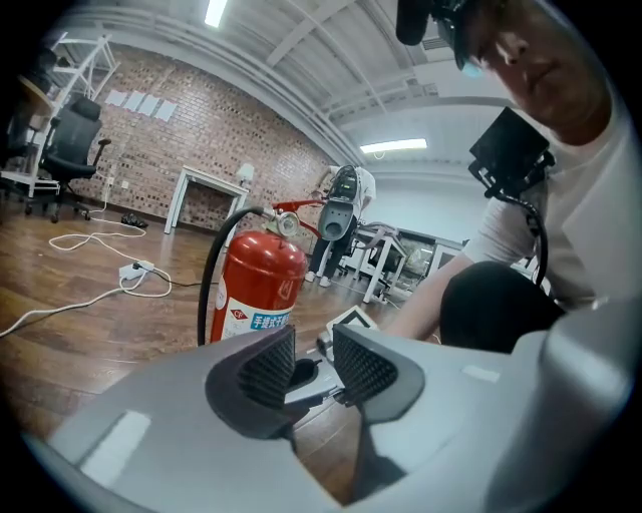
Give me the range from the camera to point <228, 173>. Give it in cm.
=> 172
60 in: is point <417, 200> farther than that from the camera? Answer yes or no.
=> yes
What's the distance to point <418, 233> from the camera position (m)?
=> 2.59
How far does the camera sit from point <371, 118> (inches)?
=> 67
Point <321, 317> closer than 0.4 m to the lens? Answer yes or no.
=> no
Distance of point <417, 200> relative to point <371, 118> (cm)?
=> 179
